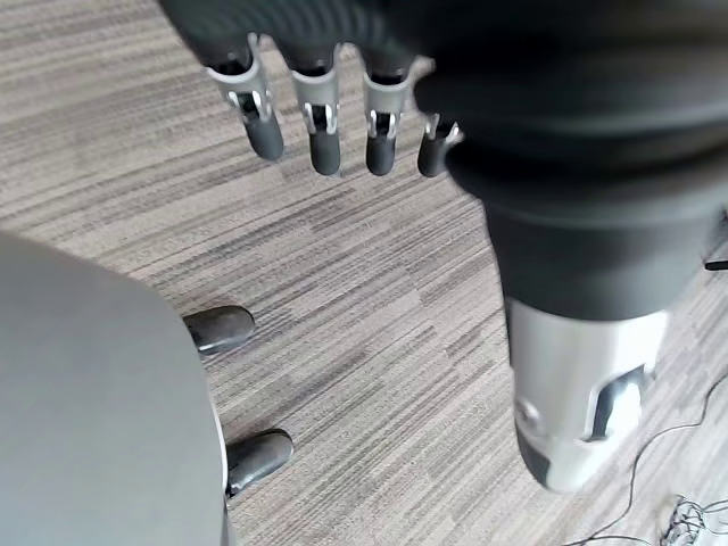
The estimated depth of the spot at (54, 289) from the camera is 101 mm.
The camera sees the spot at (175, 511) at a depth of 93 mm.
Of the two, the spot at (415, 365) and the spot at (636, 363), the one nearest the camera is the spot at (636, 363).
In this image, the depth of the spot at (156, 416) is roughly 97 mm.
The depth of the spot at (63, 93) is 499 mm.
